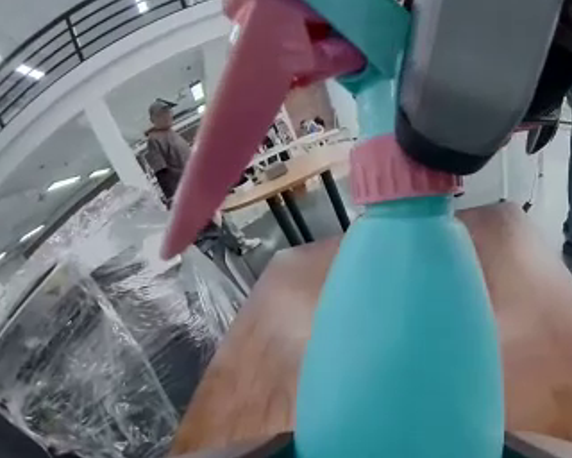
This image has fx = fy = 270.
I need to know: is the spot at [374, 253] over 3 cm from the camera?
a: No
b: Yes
b
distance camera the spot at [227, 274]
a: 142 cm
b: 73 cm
a
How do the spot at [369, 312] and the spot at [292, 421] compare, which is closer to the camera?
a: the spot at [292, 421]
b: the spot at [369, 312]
b
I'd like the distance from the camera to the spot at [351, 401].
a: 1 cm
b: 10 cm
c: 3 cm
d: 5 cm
d
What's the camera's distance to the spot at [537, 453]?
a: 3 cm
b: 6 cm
a
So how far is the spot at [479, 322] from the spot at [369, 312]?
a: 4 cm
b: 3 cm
b
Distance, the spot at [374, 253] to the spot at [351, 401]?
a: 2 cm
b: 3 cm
b
